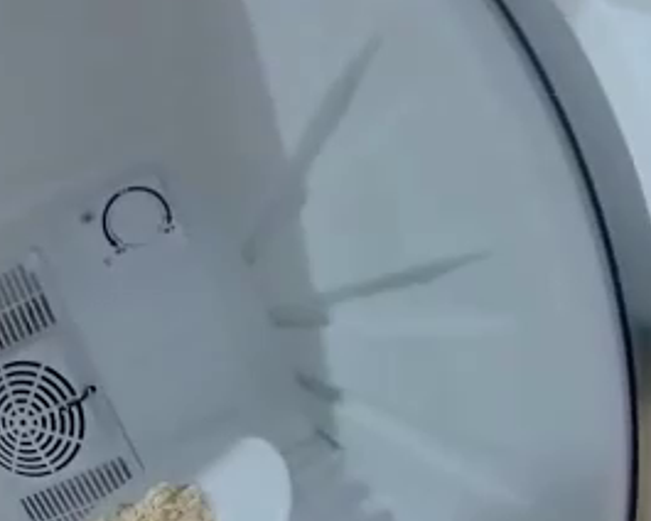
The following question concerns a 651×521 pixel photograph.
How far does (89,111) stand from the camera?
213 mm

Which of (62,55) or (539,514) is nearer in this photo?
(539,514)

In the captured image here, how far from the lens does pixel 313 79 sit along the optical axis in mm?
89

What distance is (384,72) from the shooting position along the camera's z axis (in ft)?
0.234

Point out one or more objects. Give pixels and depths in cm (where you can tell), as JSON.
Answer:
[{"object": "back-wall fan vent", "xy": [25, 419], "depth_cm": 17.1}, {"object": "plate", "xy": [249, 517]}]

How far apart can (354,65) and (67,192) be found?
0.709ft

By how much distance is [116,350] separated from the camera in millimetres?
205

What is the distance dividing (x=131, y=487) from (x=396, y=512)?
18.1 centimetres

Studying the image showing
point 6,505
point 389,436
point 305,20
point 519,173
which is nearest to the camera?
point 519,173

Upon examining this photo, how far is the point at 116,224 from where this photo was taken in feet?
0.721

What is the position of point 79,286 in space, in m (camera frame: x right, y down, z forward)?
(-0.155, 0.010, 0.205)

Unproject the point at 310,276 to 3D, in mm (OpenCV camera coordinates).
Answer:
(-5, 6, 139)

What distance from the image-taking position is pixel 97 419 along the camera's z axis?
192 mm

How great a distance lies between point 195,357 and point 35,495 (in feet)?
0.501

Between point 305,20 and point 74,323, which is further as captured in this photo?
point 74,323

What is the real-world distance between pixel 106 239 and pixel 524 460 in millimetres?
242

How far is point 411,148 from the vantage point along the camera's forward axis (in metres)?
0.074

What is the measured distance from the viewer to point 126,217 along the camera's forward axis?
0.223 meters
